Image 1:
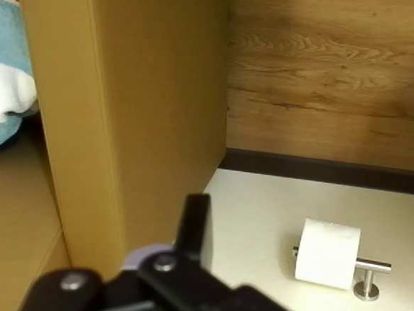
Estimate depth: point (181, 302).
10.2 cm
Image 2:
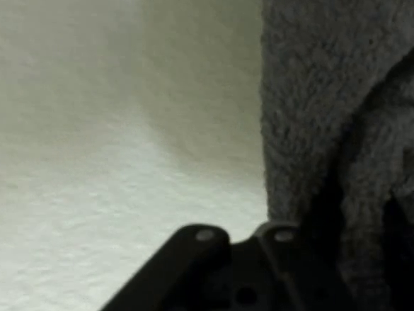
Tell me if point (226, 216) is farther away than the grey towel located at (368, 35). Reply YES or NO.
YES
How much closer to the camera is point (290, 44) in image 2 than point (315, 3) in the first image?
109.6 cm
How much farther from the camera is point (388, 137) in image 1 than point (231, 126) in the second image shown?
106.6 cm
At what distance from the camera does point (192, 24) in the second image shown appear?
23.8 cm
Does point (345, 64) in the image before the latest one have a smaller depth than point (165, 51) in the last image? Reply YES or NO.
NO
